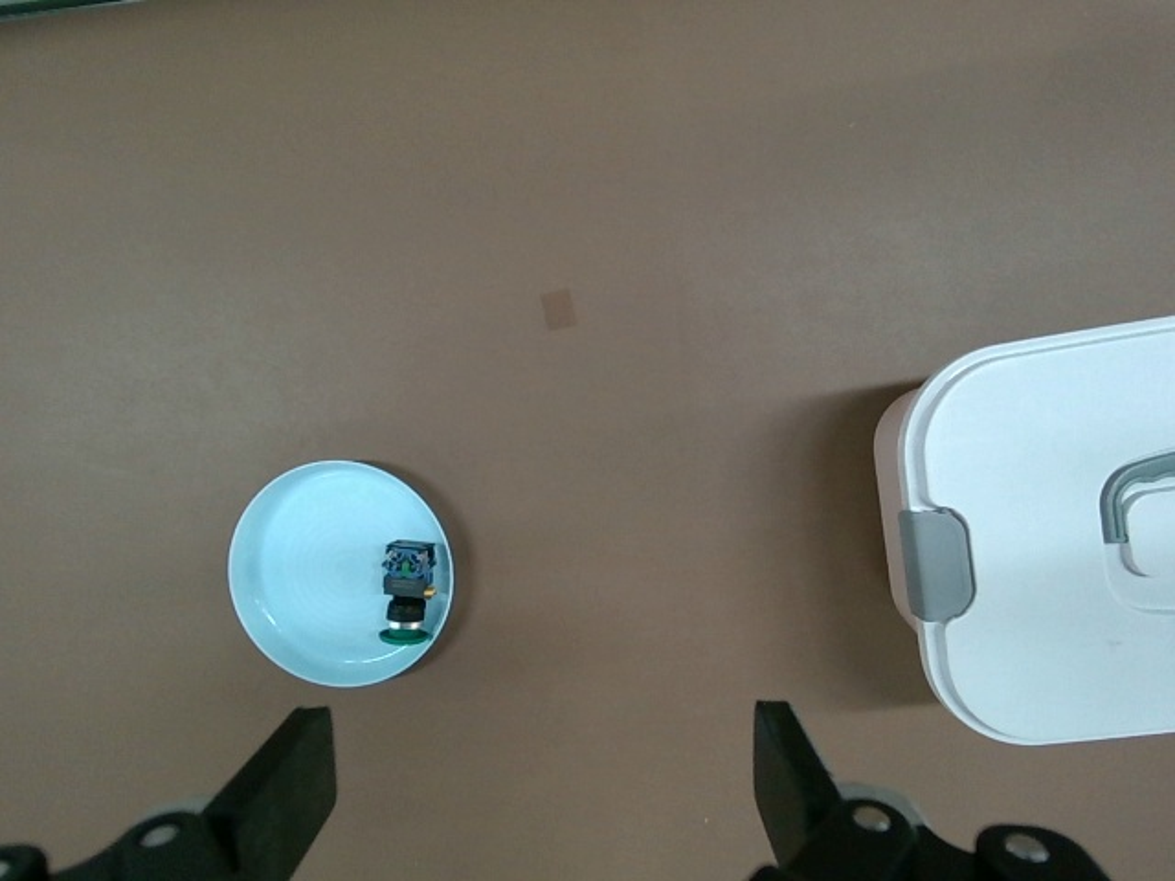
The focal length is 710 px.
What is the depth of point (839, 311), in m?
0.549
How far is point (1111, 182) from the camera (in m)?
0.531
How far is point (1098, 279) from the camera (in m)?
0.536
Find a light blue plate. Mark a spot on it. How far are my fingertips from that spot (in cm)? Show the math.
Where the fingertips would meet: at (548, 716), depth ≈ 16.4 cm
Light blue plate: at (313, 533), depth ≈ 58.5 cm
Ahead = object depth − fingertip depth = 58.5 − 16.4 = 42.1 cm
Right of the fingertips ≈ -22.1 cm
Down from the fingertips ≈ 0.8 cm
Total distance = √(ahead² + right² + down²) = √(42.1² + (-22.1)² + 0.8²) = 47.6 cm
